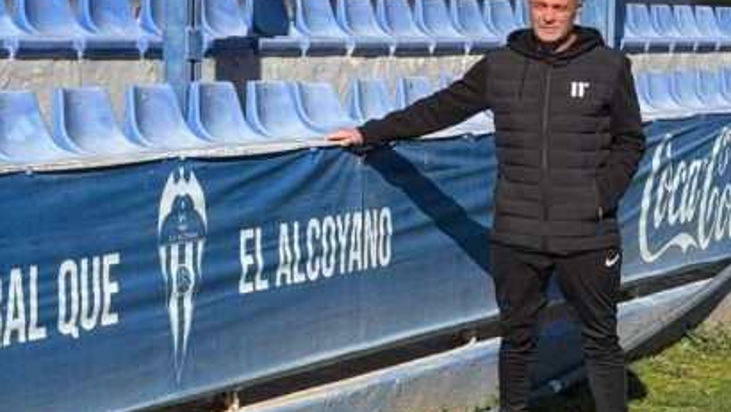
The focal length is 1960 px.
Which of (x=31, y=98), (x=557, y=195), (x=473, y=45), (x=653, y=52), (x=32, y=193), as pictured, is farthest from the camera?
(x=653, y=52)

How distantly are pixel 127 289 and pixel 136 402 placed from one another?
1.21ft

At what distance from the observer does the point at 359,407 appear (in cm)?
733

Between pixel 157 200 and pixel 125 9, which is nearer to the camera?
pixel 157 200

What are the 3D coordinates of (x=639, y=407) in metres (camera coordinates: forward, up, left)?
(8.49, -0.87, -1.18)

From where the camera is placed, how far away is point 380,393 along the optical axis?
24.5 ft

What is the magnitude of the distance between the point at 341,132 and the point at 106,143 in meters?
1.21

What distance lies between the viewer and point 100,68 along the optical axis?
38.0ft

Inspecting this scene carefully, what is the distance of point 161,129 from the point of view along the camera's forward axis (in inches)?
329

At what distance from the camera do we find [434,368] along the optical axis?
787 centimetres

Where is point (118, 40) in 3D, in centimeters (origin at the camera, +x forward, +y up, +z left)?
(1165, 99, 147)

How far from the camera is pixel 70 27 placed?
11.6m

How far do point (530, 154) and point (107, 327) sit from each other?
5.40 feet

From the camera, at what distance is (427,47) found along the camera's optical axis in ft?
49.8

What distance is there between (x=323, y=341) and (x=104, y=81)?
4.71 m

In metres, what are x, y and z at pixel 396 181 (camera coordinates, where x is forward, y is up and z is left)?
(7.78, 0.10, -0.12)

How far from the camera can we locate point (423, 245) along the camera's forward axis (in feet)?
26.4

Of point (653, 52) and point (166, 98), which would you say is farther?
point (653, 52)

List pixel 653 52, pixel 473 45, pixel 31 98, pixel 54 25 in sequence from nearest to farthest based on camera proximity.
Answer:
pixel 31 98
pixel 54 25
pixel 473 45
pixel 653 52

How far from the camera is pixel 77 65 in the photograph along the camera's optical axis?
1141cm

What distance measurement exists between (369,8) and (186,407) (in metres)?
8.42

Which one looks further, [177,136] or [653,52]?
[653,52]

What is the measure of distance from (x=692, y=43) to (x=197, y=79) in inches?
438
